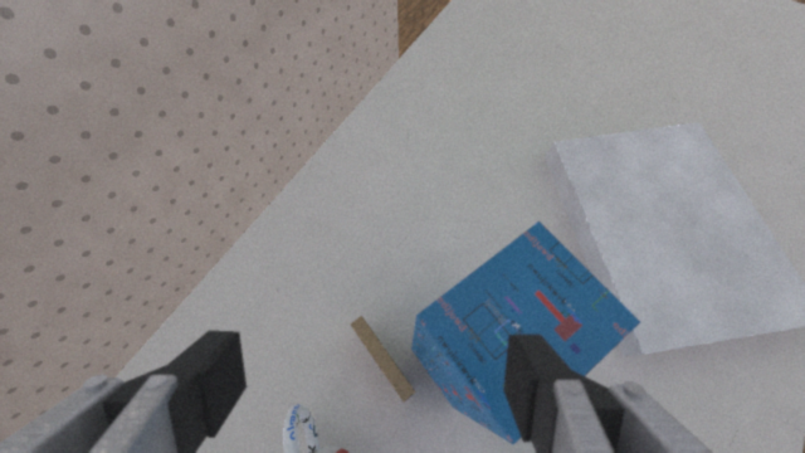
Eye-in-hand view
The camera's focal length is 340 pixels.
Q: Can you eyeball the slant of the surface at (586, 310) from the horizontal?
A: 0 degrees
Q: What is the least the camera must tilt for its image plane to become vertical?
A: 66 degrees
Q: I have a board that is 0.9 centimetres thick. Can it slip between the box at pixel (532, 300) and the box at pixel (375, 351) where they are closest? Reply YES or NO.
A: YES
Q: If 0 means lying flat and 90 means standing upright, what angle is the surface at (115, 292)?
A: 90 degrees
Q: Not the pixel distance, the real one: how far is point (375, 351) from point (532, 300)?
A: 16.7 centimetres
